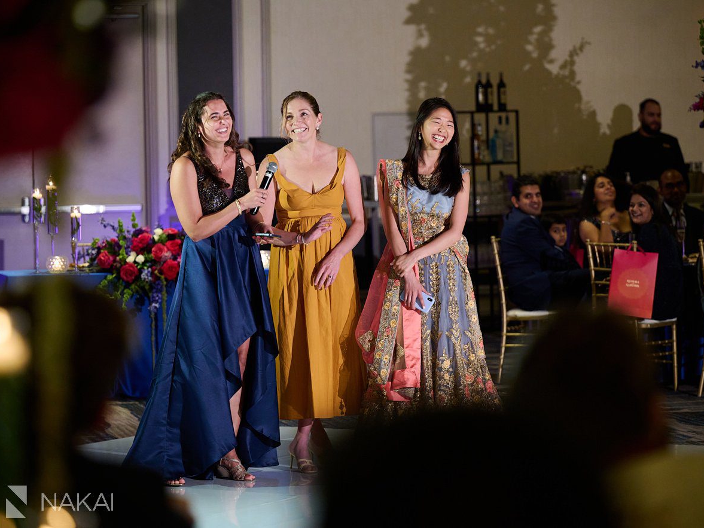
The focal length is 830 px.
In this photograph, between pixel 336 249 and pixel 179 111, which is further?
pixel 179 111

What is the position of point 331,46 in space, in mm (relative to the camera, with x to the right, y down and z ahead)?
(-203, -2105, 8039)

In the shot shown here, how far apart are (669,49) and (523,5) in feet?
4.99

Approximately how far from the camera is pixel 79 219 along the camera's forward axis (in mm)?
2844

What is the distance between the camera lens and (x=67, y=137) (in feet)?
0.98

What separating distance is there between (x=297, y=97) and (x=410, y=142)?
18.4 inches

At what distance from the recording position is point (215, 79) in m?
7.77

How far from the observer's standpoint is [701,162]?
8.01 meters

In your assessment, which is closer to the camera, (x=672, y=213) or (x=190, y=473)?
(x=190, y=473)

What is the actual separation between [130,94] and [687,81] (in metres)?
8.76

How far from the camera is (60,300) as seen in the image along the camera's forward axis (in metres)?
0.35

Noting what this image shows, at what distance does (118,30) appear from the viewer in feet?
1.01

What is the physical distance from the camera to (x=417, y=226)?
3168mm

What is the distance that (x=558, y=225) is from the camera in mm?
5886

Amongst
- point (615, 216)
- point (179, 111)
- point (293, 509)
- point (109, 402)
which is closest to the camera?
point (109, 402)

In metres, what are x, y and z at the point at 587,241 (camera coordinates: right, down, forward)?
(1.42, -0.14, 5.00)

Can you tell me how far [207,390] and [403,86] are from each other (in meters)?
5.71

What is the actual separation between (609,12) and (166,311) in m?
5.73

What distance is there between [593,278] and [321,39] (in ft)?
14.2

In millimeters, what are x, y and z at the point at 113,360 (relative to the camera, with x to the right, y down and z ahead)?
(-101, 41, 352)

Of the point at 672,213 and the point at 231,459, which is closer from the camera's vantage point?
the point at 231,459

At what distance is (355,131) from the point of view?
26.5 ft

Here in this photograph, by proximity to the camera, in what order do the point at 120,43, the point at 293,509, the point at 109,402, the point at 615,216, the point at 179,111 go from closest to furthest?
the point at 120,43, the point at 109,402, the point at 293,509, the point at 615,216, the point at 179,111
